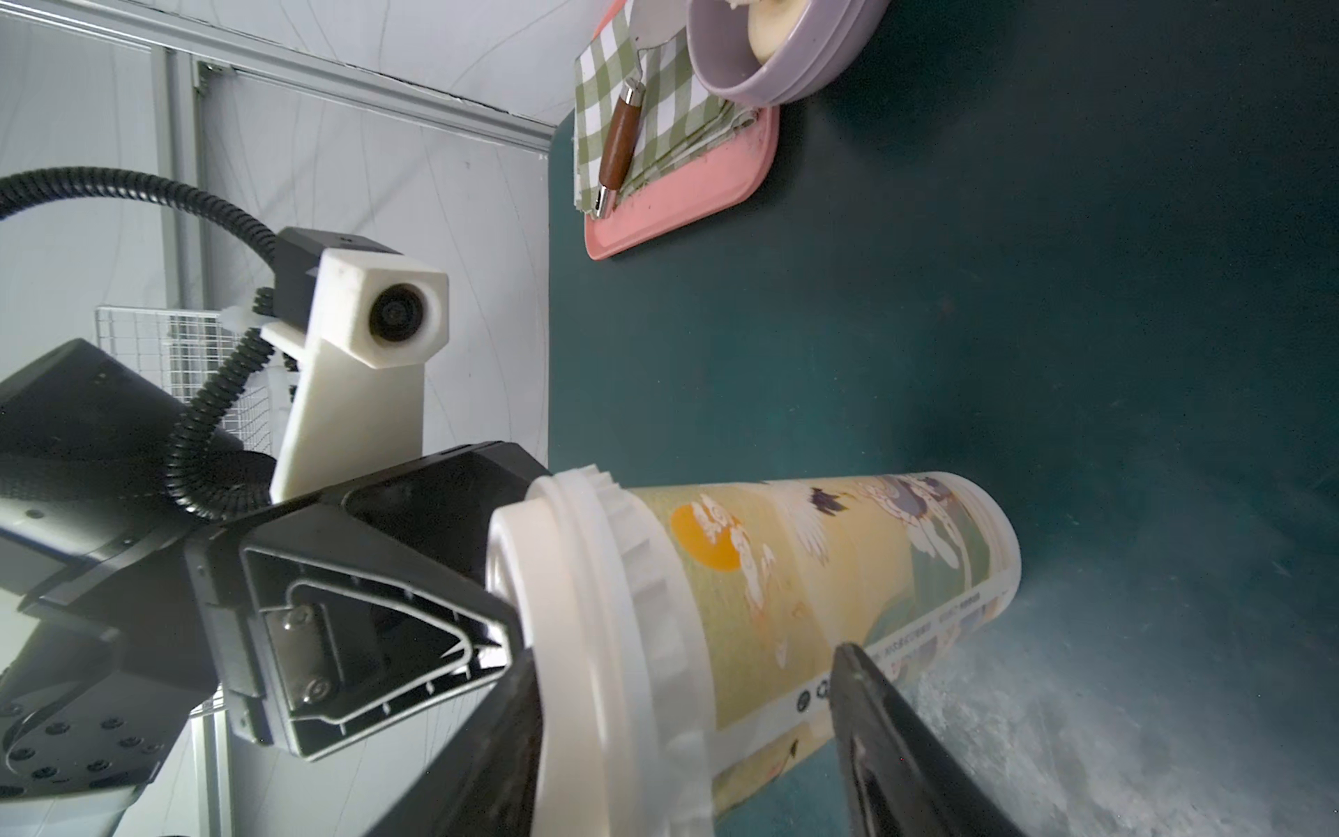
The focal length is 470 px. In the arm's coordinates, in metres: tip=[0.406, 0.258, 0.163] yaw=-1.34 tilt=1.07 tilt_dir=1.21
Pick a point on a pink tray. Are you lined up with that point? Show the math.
Pink tray: at (713, 184)
Where the gripper would land if it went straight down: (676, 680)
Error right in the image ≈ -0.180 m, after correcting for the viewing angle (in raw pixels, the point is right of the landing spot)
Error up in the image ≈ 0.217 m
Image right, in the arm's axes = (cos(yaw), sin(yaw)) = (cos(-1.34), sin(-1.34)) = (0.229, -0.973)
Image up, in the arm's axes = (-sin(yaw), cos(yaw)) = (0.973, 0.229)
Move = error right * image right + error up * image up = -0.180 * (0.229, -0.973) + 0.217 * (0.973, 0.229) = (0.170, 0.225) m
Goal = tip + move = (0.406, 0.258) + (0.170, 0.225) = (0.576, 0.483) m
Distance to move = sqrt(0.170^2 + 0.225^2) = 0.282 m
Lined up (within 0.02 m)? 0.282 >= 0.02, so no
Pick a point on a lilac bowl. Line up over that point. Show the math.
Lilac bowl: at (830, 36)
Where the gripper would land if it went straight down: (676, 680)
Error right in the image ≈ -0.053 m, after correcting for the viewing angle (in raw pixels, the point is right of the landing spot)
Error up in the image ≈ 0.218 m
Image right, in the arm's axes = (cos(yaw), sin(yaw)) = (cos(-1.34), sin(-1.34)) = (0.229, -0.973)
Image up, in the arm's axes = (-sin(yaw), cos(yaw)) = (0.973, 0.229)
Move = error right * image right + error up * image up = -0.053 * (0.229, -0.973) + 0.218 * (0.973, 0.229) = (0.200, 0.101) m
Goal = tip + move = (0.406, 0.258) + (0.200, 0.101) = (0.606, 0.359) m
Distance to move = sqrt(0.200^2 + 0.101^2) = 0.224 m
Lined up before moving (within 0.02 m)? 0.224 >= 0.02, so no
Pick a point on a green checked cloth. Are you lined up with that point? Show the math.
Green checked cloth: at (690, 120)
Where the gripper would land if it went straight down: (676, 680)
Error right in the image ≈ -0.199 m, after correcting for the viewing angle (in raw pixels, the point is right of the landing spot)
Error up in the image ≈ 0.269 m
Image right, in the arm's axes = (cos(yaw), sin(yaw)) = (cos(-1.34), sin(-1.34)) = (0.229, -0.973)
Image up, in the arm's axes = (-sin(yaw), cos(yaw)) = (0.973, 0.229)
Move = error right * image right + error up * image up = -0.199 * (0.229, -0.973) + 0.269 * (0.973, 0.229) = (0.216, 0.255) m
Goal = tip + move = (0.406, 0.258) + (0.216, 0.255) = (0.622, 0.513) m
Distance to move = sqrt(0.216^2 + 0.255^2) = 0.334 m
Lined up (within 0.02 m)? 0.334 >= 0.02, so no
